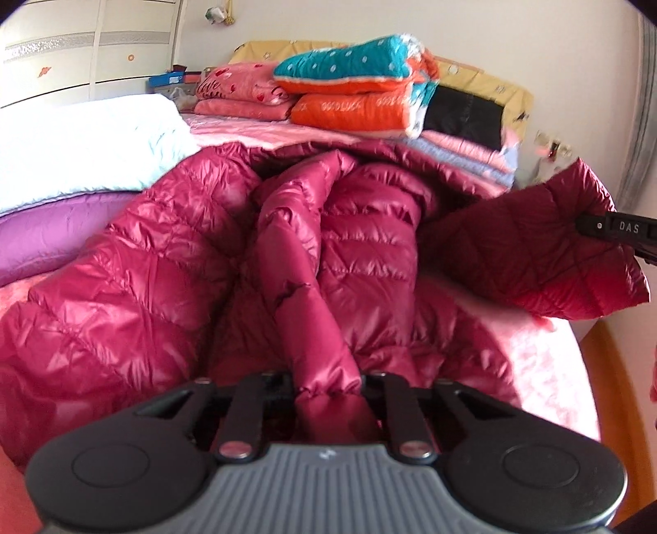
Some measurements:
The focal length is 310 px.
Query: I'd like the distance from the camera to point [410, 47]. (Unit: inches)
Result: 34.0 in or so.
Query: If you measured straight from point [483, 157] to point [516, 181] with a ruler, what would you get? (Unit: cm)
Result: approx 38.3 cm
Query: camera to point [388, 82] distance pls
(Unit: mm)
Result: The camera is 916 mm from point [388, 82].
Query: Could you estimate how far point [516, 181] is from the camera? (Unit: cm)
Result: Looks like 124.8 cm.
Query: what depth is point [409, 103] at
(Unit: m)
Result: Depth: 0.983 m.
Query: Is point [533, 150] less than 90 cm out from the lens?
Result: no
